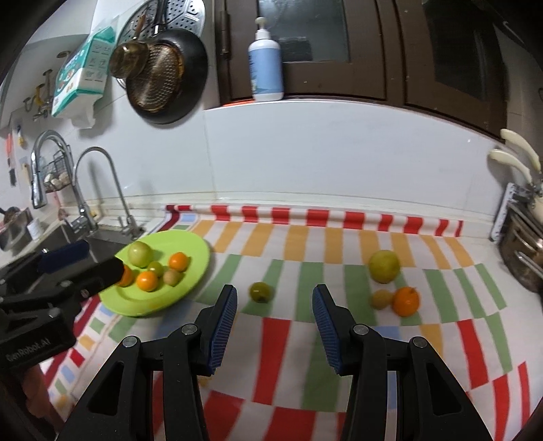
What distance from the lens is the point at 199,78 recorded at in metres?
0.30

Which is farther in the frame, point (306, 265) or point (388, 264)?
point (306, 265)

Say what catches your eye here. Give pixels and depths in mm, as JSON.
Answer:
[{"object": "large yellow-green fruit", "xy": [384, 265], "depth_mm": 263}, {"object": "striped cloth", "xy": [288, 343], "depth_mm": 218}, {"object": "small yellowish fruit", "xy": [382, 299], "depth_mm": 235}, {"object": "small green fruit", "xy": [261, 292], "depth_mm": 264}, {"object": "orange", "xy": [406, 301], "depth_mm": 216}]

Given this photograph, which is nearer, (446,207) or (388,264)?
(388,264)

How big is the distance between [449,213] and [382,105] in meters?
0.28

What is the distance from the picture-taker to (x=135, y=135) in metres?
0.41

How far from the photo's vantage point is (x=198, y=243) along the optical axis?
367 millimetres

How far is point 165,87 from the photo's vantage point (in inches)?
11.50

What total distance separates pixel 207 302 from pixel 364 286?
0.23m

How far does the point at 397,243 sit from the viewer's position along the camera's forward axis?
0.36 meters

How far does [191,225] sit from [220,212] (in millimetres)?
78

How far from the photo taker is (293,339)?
0.729ft

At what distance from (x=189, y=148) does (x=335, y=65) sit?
1.189 feet

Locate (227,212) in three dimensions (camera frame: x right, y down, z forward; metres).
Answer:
(-0.102, -0.046, 0.452)

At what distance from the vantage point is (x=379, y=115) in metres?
0.30

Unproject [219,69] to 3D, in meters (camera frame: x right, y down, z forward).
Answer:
(-0.124, -0.369, 0.351)

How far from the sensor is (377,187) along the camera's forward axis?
0.37 meters

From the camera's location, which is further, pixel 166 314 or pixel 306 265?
pixel 306 265
